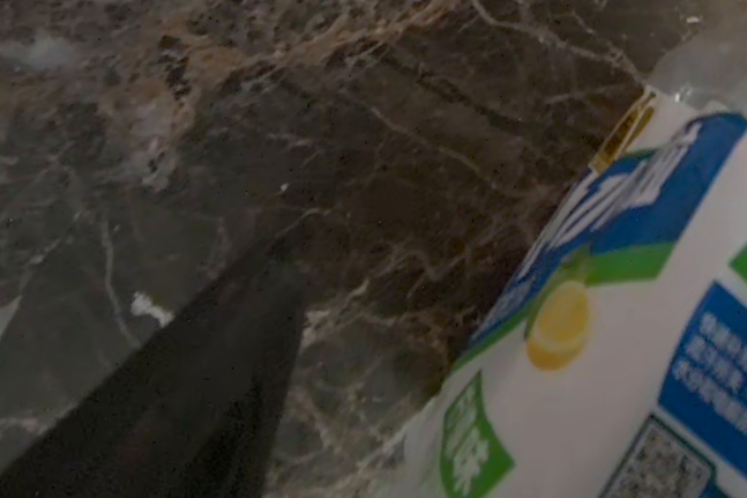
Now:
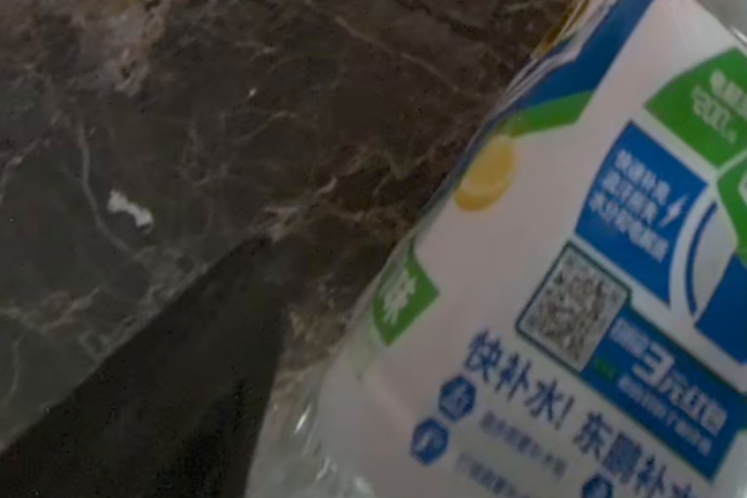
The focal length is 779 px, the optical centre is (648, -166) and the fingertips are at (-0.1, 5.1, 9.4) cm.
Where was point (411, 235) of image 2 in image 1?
[469, 375]
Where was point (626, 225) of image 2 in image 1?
[711, 395]
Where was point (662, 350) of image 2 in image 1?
out of view
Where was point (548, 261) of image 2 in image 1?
[630, 435]
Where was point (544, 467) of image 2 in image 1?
out of view
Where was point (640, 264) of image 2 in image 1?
[725, 437]
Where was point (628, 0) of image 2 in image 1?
[707, 141]
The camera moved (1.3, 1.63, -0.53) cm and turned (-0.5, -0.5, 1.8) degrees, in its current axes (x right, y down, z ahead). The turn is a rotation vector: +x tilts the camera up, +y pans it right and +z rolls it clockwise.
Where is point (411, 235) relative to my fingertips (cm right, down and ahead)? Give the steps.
Match in image 1: (469, 375)
Lens distortion: small
With the camera's turn undone = (469, 375) rotated by (0.5, 0.5, -1.8) degrees = (494, 369)
Disparity in y = 369 - 235 = 134 px
Pixels from centre = 369 - (-166) = 535 px
Depth = (focal length * move down - pixels from centre * move ahead) / disparity = (779 * 1.63 - 535 * (-0.53)) / 134 = (1269.77 - (-283.55)) / 134 = 1553.32 / 134 = 11.6 cm
Right of the camera: about -3.5 cm
Down from the camera: about 5.6 cm
From the fingertips = (right, down, depth) - fingertips = (-3.5, 5.6, 11.6) - (-0.1, 5.1, 9.4) = (-3.4, 0.5, 2.2) cm
If I closed now, would that point be between the fingertips? no
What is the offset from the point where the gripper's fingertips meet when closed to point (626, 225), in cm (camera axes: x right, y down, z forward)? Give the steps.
Match in image 1: (711, 395)
Lens distortion: small
With the camera's turn undone = (711, 395) rotated by (0.5, 0.5, -1.8) degrees = (735, 383)
Disparity in y = 383 - 225 = 158 px
Pixels from centre = 383 - (-166) = 549 px
Depth = (focal length * move down - pixels from centre * move ahead) / disparity = (779 * 1.63 - 549 * (-0.53)) / 158 = (1269.77 - (-290.97)) / 158 = 1560.74 / 158 = 9.9 cm
Right of the camera: about -0.3 cm
Down from the camera: about 4.6 cm
From the fingertips = (right, down, depth) - fingertips = (-0.3, 4.6, 9.9) - (-0.1, 5.1, 9.4) = (-0.2, -0.5, 0.5) cm
If I closed now, would that point be between the fingertips? maybe
